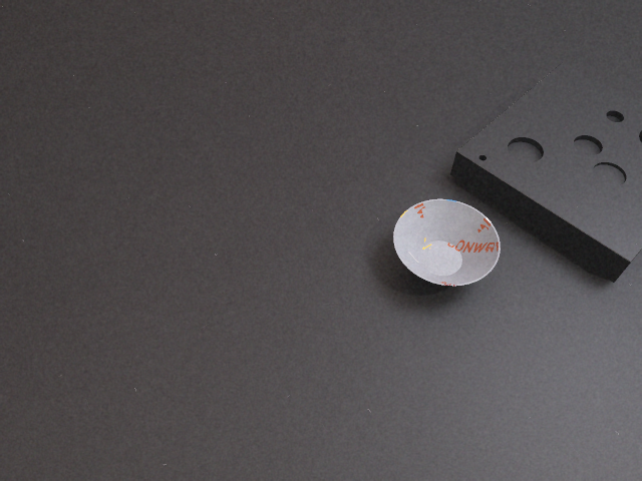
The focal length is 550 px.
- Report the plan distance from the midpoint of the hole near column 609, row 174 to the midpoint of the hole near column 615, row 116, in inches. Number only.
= 3.1
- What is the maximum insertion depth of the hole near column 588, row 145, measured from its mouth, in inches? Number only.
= 0.2
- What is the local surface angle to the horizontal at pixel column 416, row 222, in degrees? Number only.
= 48
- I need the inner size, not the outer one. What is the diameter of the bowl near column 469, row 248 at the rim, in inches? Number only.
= 3.3
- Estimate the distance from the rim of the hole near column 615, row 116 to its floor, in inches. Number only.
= 0.3
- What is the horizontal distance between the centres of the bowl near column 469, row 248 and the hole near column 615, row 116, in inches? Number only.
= 9.1
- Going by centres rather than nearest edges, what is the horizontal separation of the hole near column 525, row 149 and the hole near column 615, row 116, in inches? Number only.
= 4.1
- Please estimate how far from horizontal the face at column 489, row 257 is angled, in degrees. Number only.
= 49
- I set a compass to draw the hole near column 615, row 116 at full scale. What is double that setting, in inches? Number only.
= 0.6
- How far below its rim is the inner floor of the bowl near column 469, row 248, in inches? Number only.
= 1.1
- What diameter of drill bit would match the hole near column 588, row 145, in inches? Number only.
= 1.0
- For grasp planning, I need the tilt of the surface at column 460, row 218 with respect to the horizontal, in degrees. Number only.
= 48
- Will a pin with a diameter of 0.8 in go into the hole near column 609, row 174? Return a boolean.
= true
